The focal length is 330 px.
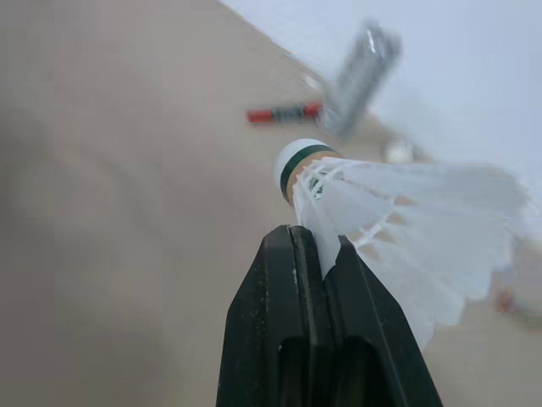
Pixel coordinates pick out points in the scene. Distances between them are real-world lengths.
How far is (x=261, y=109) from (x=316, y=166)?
35.9 cm

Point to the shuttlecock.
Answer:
(398, 212)

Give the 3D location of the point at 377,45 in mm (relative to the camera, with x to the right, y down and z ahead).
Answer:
(127, -190, 390)

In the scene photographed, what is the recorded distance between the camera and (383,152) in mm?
478

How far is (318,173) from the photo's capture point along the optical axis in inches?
4.13

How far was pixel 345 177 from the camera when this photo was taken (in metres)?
0.11

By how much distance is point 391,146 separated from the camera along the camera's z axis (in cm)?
48.5

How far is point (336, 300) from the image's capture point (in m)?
0.06

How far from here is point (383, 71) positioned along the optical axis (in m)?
0.41

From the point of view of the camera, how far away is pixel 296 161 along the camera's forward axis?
0.367 feet

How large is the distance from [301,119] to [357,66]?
0.10m

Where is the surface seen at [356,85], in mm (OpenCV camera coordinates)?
(107, -149, 409)

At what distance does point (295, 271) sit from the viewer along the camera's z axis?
0.07 metres
